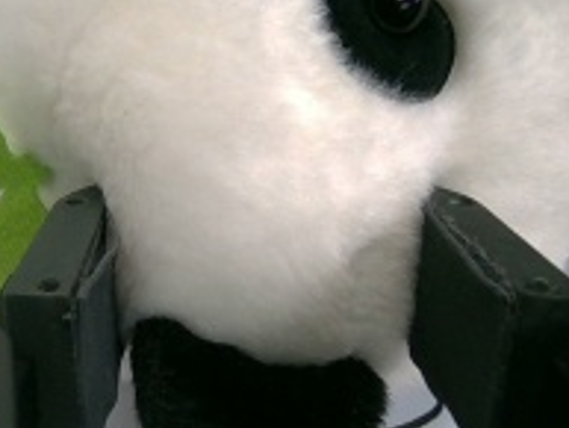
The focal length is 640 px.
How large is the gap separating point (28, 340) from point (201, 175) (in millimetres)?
42

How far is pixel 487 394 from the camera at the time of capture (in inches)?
3.08

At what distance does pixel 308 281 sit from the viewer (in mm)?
109

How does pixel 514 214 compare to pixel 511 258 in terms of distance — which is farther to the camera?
pixel 514 214

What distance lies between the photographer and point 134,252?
9.2 centimetres

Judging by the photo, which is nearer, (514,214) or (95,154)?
(95,154)

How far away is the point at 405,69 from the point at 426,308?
0.043 meters

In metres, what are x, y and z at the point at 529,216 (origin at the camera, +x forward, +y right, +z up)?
(0.120, 0.043, 0.000)

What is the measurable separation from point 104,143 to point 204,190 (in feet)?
0.058

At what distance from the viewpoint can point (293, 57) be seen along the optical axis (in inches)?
4.08

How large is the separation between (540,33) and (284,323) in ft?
0.223

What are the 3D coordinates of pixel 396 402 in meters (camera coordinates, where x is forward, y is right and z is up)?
(0.168, 0.028, -0.048)

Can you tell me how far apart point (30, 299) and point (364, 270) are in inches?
1.95

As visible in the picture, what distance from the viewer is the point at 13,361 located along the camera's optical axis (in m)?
0.067

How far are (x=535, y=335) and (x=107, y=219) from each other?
0.058 metres

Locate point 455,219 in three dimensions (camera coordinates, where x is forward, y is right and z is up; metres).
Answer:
(0.091, 0.023, -0.001)

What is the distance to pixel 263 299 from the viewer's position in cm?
10.8

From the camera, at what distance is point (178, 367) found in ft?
0.346

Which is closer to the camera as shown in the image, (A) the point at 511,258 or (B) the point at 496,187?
(A) the point at 511,258

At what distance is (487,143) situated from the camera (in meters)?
0.122

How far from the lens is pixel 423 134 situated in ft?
0.385
